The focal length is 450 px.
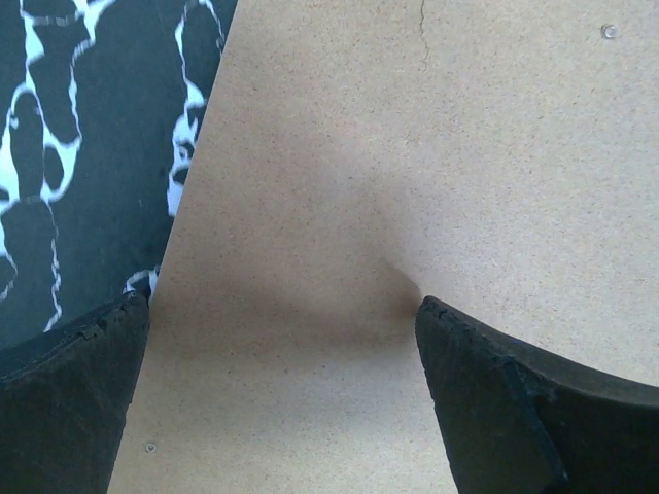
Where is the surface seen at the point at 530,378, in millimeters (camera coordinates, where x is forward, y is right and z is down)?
(85, 37, 24)

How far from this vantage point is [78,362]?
9.4 centimetres

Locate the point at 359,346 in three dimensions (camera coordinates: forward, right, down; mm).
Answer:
(157, 10, 35)

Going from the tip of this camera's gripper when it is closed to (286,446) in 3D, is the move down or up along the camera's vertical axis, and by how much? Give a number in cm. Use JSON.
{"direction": "down", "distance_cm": 5.4}

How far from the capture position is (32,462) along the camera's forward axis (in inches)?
3.02

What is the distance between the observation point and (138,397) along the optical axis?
15.3 cm

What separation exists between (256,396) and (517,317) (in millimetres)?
96

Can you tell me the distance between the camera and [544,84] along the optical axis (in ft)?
0.48

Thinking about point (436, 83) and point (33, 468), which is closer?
point (33, 468)

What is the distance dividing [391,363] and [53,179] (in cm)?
13.0

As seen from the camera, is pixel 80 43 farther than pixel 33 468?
Yes

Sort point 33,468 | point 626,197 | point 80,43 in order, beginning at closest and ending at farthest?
1. point 33,468
2. point 80,43
3. point 626,197

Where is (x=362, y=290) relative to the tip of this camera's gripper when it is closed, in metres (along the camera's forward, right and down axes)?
(0.005, 0.027, -0.004)

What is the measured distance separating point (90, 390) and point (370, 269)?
91 millimetres

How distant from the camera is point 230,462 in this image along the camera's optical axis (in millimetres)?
161

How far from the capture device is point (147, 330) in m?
0.14

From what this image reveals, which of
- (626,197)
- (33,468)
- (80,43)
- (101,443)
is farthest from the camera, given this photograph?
(626,197)

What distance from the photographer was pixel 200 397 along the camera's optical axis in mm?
155

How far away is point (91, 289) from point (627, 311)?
187mm

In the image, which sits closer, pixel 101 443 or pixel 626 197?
pixel 101 443

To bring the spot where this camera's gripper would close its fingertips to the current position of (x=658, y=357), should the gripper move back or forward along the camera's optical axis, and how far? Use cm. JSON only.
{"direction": "forward", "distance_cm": 2.1}

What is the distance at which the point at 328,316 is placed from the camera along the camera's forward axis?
154mm

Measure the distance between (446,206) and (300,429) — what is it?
3.72 inches

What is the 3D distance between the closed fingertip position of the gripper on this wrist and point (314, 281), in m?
0.01

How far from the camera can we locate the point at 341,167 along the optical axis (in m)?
0.14

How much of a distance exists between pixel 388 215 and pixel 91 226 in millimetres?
98

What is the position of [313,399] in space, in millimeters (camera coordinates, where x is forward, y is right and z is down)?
(160, -6, 55)
